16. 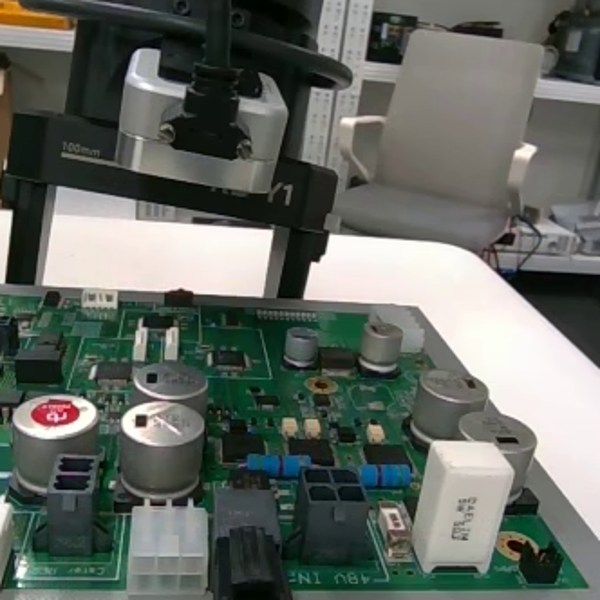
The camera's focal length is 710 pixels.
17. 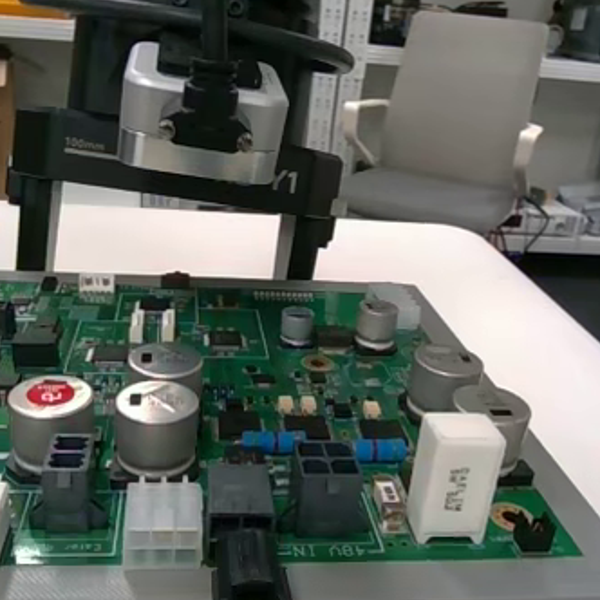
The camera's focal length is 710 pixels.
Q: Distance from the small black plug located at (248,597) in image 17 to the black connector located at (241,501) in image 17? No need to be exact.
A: They're about 2 cm apart.
